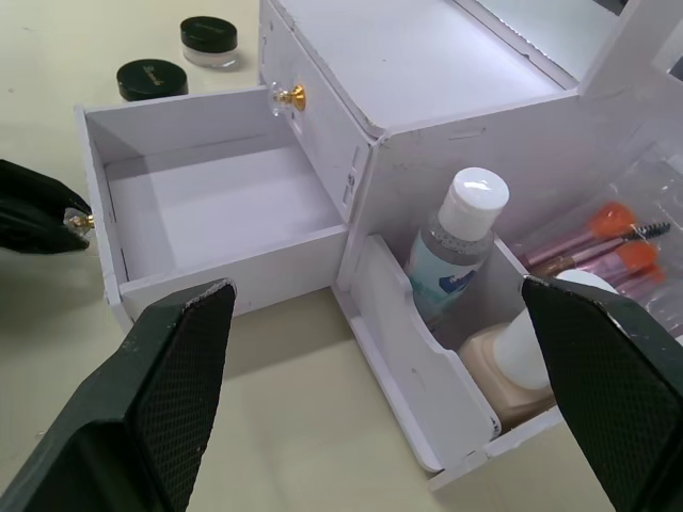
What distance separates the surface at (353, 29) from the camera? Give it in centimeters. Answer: Approx. 22.8 cm.
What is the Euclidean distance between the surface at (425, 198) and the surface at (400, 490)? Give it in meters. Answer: Approx. 0.140 m.
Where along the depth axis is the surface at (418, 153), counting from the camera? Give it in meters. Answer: Approx. 0.178 m.
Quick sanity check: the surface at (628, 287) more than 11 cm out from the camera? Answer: Yes.
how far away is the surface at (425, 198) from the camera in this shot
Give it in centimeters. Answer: Approx. 20.3 cm.
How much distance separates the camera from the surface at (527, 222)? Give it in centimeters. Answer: Approx. 26.7 cm.
